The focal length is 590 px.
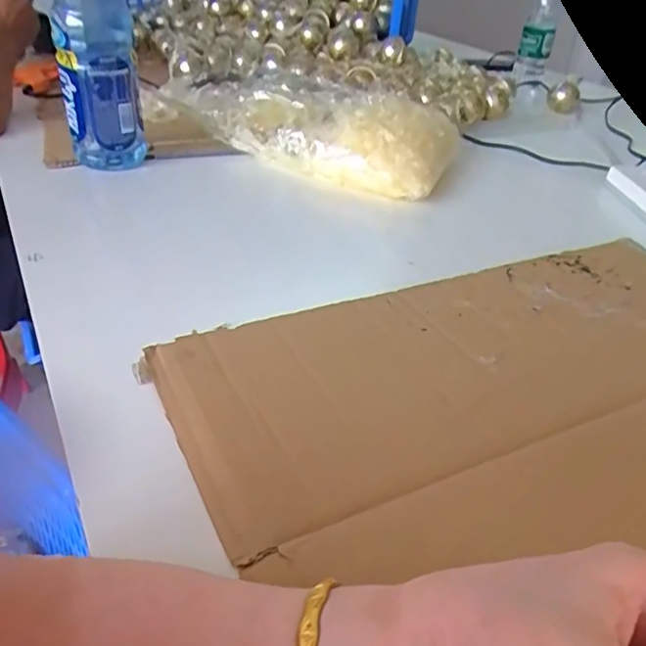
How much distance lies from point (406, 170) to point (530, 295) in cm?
23.7

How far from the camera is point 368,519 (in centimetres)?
32.6

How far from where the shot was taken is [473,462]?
0.363m

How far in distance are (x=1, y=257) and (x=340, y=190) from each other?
576 mm

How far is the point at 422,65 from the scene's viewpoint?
1157 millimetres

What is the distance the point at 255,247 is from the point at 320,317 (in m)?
0.491

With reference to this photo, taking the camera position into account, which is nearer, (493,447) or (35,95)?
(493,447)

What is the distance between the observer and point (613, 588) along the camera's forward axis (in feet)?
0.618

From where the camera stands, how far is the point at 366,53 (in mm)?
1137

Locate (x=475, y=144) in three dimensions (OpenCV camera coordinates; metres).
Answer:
(0.218, -0.256, 0.846)

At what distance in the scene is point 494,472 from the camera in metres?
0.359

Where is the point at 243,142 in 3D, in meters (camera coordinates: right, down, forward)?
(-0.109, -0.248, 0.810)

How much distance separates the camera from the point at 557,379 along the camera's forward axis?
43.4cm

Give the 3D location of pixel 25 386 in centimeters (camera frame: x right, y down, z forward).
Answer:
(-80.9, 17.2, 160.7)

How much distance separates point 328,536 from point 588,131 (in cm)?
96.5

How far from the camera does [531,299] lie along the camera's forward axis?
0.522 metres

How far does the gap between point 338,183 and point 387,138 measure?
7.9 centimetres

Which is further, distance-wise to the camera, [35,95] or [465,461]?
[35,95]

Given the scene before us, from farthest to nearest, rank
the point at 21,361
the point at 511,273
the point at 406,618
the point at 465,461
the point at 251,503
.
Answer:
1. the point at 21,361
2. the point at 511,273
3. the point at 465,461
4. the point at 251,503
5. the point at 406,618

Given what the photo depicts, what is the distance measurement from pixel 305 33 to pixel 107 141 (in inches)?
23.48

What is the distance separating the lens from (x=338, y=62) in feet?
3.453

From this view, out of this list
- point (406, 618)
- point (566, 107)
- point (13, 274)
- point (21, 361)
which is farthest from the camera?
point (21, 361)
